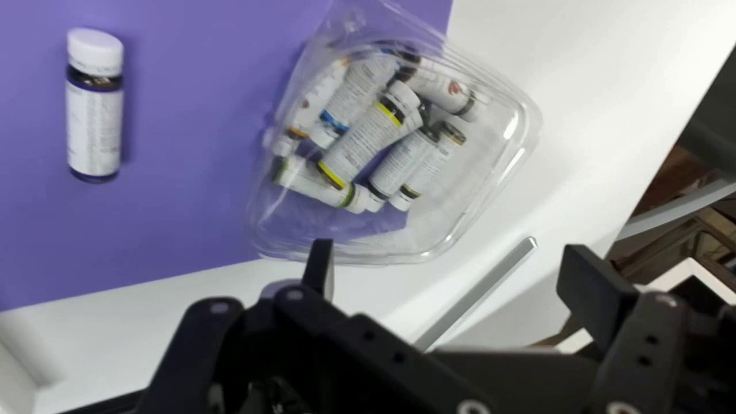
Comparing the bottles and the pack, the more distant object is the pack.
The distance from the flat purple mat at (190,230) to the pack at (477,167) is 253 millimeters.
The distance separating the bottles at (362,138) and the lone bottle at (95,126) is roughly 145 millimeters.
The longest side of the lone bottle is approximately 78 millimeters.
